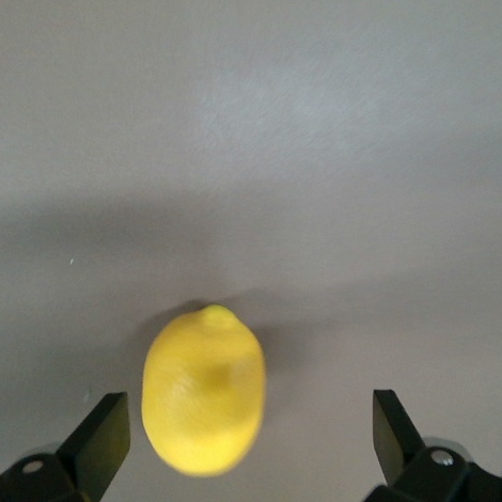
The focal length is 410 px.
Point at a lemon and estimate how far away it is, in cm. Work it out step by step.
Pixel: (203, 390)
Opposite edges: (203, 308), (203, 475)
Apparent span = 475 − 308 = 167 px
Actual span ≈ 8.5 cm
Distance from the camera = focal length × actual span / apparent span = 410 × 8.5 / 167 = 20.9 cm
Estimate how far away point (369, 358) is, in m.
0.266
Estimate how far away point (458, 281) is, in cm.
26.4
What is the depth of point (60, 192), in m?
0.218
